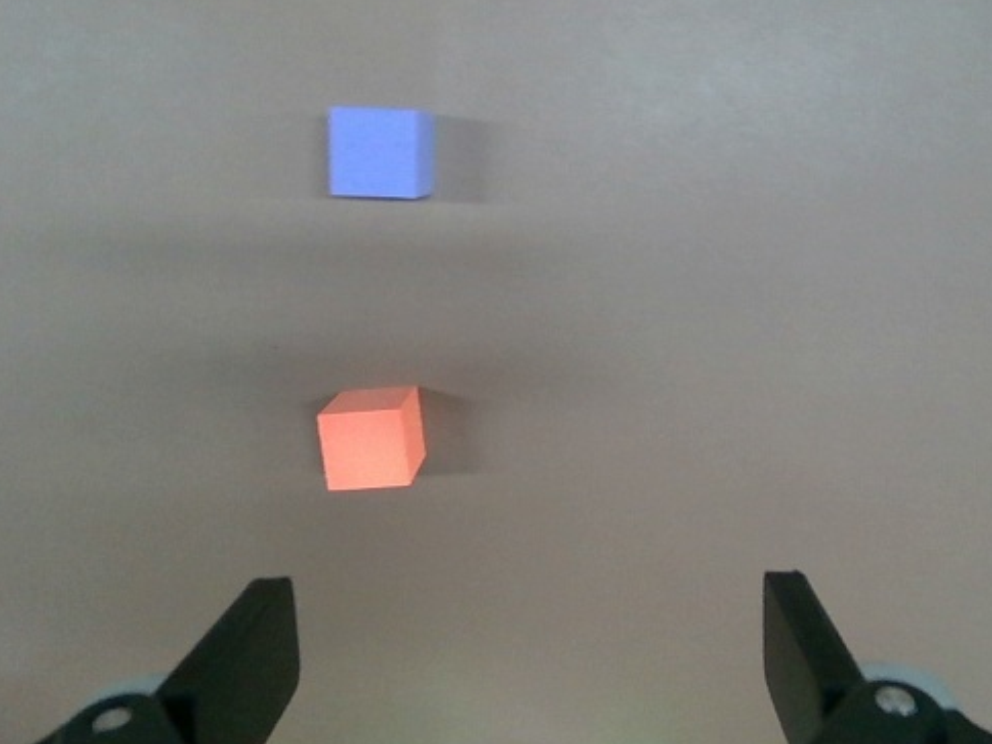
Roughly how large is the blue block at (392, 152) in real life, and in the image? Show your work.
True size ≈ 7.0 cm
Edge pixels: (331, 152), (433, 152)
Apparent size = 433 − 331 = 102 px
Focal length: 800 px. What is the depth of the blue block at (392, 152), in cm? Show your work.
Distance from the camera = focal length × true size / apparent size = 800 × 7.0 / 102 = 54.9 cm
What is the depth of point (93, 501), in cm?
66.2
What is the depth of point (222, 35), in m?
0.582
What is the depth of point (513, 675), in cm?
69.3
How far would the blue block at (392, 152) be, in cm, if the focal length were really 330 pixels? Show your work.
Distance from the camera = focal length × true size / apparent size = 330 × 7.0 / 102 = 22.6 cm
